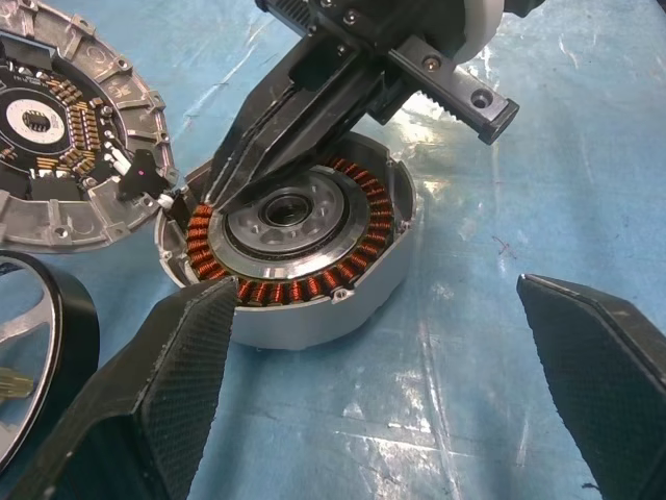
Question: How far is the motor housing near x=303, y=296 from me, looking through this camera? Use inches. Format: JSON
Answer: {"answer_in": 4.9}

Question: Give me the range from the camera to the spot at pixel x=273, y=316. Use inches. Format: JSON
Answer: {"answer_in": 4.6}

Question: Say how far the motor housing near x=303, y=296 is from the spot at pixel x=485, y=328. Use inches. Format: JSON
Answer: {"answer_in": 2.7}

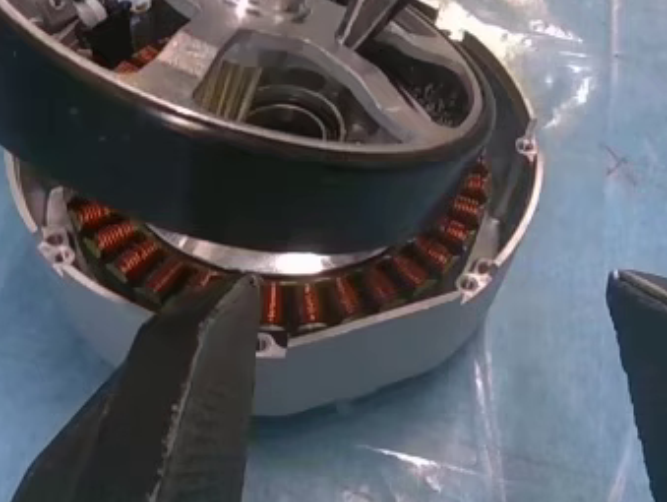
Question: How far is the motor housing near x=311, y=312 from me, looking through this camera? Use inches. Format: JSON
Answer: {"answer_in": 4.7}

Question: Give me the range from the camera to the spot at pixel x=0, y=109. Use inches. Format: JSON
Answer: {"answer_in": 3.3}

Question: Say how far the motor housing near x=311, y=312 is from the spot at pixel x=414, y=56. Use inches. Format: JSON
Answer: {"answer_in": 1.7}

